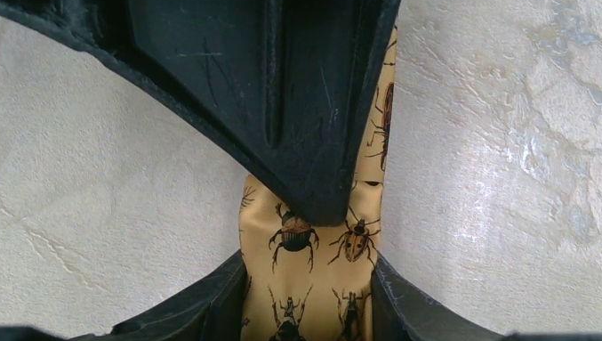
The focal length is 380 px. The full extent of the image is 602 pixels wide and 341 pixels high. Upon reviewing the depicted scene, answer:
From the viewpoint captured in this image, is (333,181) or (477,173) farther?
(477,173)

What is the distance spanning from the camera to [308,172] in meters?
0.104

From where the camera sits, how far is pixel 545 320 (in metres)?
0.142

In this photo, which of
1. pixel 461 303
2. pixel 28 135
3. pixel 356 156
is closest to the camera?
pixel 356 156

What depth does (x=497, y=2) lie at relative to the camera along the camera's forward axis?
160 millimetres

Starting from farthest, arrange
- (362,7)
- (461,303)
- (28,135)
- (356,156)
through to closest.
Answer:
(28,135) → (461,303) → (356,156) → (362,7)

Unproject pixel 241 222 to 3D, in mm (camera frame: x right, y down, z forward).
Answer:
(-18, 16, 119)

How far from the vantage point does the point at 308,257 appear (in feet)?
0.371

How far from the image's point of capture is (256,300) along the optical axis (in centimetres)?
11.2

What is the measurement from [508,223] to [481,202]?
1.4 centimetres

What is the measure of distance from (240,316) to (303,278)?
20 mm

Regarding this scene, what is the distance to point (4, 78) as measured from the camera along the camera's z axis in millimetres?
173

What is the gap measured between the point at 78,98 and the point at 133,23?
0.336ft

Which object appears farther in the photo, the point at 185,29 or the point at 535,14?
the point at 535,14

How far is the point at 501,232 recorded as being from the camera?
0.148m

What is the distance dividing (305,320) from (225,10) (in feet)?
0.274

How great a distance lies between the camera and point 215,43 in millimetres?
86

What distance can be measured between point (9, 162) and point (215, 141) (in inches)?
4.75

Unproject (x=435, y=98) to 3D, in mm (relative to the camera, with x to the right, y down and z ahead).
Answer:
(56, -30, 157)

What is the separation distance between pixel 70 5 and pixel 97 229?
0.109m

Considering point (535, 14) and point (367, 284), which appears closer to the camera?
point (367, 284)

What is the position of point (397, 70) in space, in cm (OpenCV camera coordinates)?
(4.1, -4.2, 16.0)

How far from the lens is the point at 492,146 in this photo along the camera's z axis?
6.01 inches
